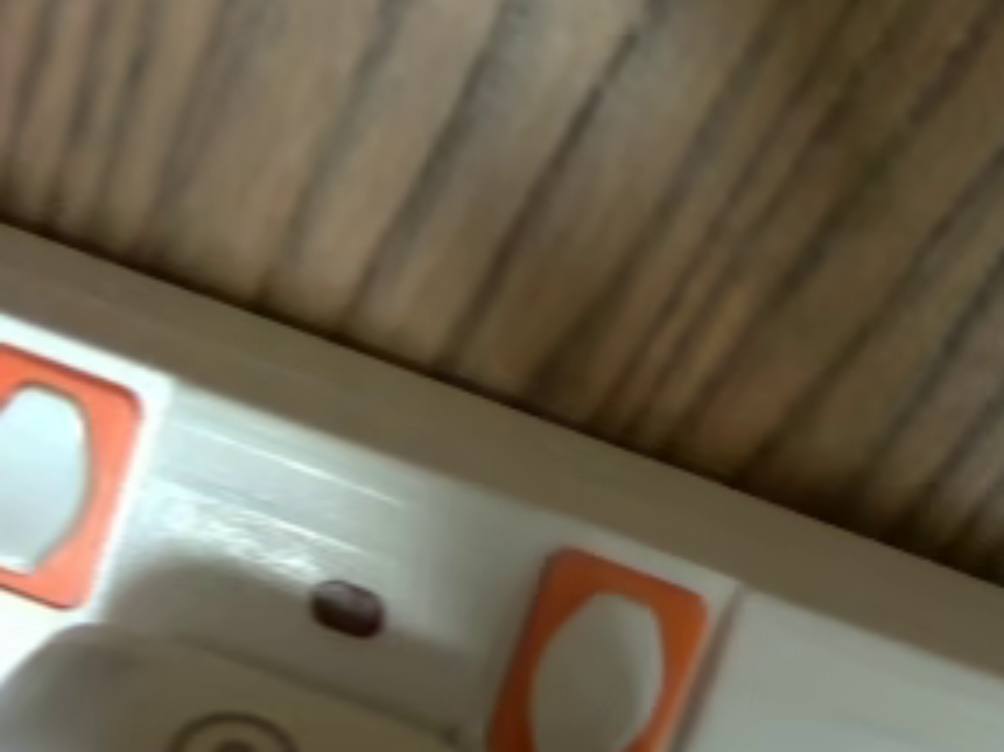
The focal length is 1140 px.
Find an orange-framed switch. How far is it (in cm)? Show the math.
Pixel: (606, 603)
Edge pixels: (515, 648), (683, 708)
Span in pixels = √((683 − 515)² + (708 − 648)²) = 178 px
Actual span ≈ 1.6 cm
Depth = focal length × actual span ÷ span in pixels = 1140 × 1.6 ÷ 178 = 10.2 cm
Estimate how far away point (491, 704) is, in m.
0.103
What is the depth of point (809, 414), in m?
0.114
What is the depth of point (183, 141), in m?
0.110
